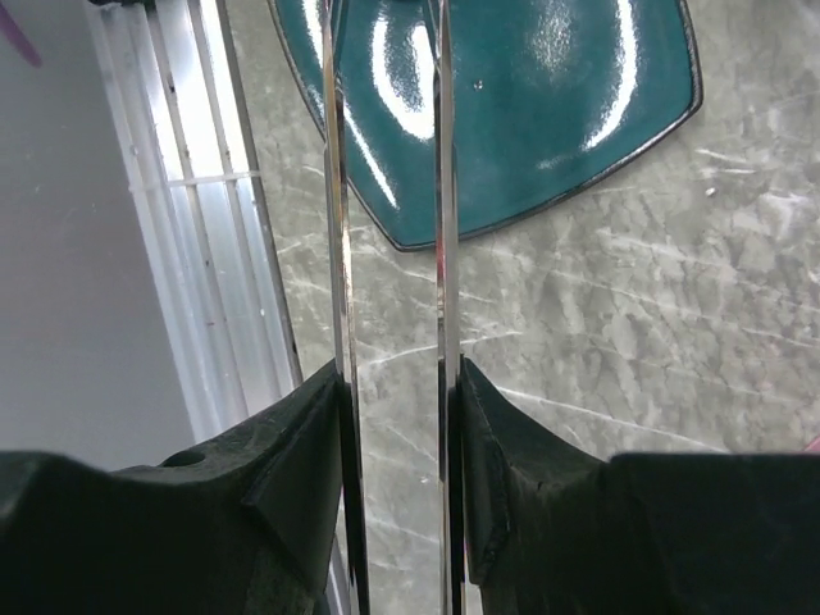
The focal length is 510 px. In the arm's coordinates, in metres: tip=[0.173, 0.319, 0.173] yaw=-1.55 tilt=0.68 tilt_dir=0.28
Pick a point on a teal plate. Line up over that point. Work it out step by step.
Teal plate: at (570, 86)
Spot straight below the gripper: (469, 277)
Gap right in the image ≈ 0.051 m
Gap up in the image ≈ 0.102 m
Image right, in the arm's axes = (cos(yaw), sin(yaw)) = (cos(-1.55), sin(-1.55)) = (0.021, -1.000)
Image up, in the arm's axes = (-sin(yaw), cos(yaw)) = (1.000, 0.021)
Move = gap right × image right + gap up × image up = 0.051 × (0.021, -1.000) + 0.102 × (1.000, 0.021) = (0.103, -0.049) m
New position = tip + move = (0.173, 0.319) + (0.103, -0.049) = (0.276, 0.270) m
Length of the move = √(0.103² + (-0.049)²) = 0.114 m
Lined up to begin with (within 0.02 m)? 0.114 ≥ 0.02, so no
